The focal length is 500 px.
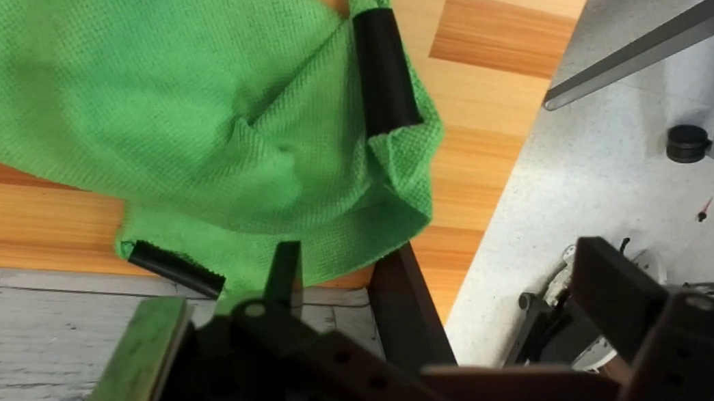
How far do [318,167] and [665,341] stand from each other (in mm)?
160

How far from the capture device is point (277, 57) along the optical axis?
21.2cm

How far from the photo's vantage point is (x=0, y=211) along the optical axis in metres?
0.24

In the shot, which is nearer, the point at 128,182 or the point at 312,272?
the point at 128,182

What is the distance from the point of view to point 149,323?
10.9 cm

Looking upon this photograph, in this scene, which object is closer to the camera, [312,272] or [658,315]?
[658,315]

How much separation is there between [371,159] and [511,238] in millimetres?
931

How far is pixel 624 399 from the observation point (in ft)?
0.27

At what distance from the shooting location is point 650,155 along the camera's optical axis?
103.1 cm

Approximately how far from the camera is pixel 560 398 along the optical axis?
3.62 inches

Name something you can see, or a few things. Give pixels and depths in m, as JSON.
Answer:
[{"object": "green cloth", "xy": [170, 100], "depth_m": 0.208}, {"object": "wooden countertop", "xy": [488, 102], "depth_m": 0.250}]

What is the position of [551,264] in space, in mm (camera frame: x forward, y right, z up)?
(1147, 444, -147)

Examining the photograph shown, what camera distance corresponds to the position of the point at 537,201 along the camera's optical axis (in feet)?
3.42

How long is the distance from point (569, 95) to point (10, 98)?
0.80 metres

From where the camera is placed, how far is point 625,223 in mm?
1117

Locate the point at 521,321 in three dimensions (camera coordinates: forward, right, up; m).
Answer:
(1.234, 0.404, -0.298)

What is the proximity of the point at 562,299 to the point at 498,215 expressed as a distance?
11.13 inches

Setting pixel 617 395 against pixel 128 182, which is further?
pixel 128 182
